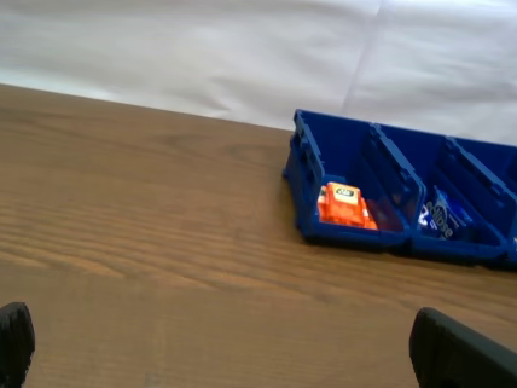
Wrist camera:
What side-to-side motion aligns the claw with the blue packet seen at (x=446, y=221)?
22.3 centimeters right.
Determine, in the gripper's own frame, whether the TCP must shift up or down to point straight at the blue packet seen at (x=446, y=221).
Down.
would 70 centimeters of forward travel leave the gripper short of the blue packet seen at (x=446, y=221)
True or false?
False.
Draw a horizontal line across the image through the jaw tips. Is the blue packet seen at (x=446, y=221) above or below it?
Above.
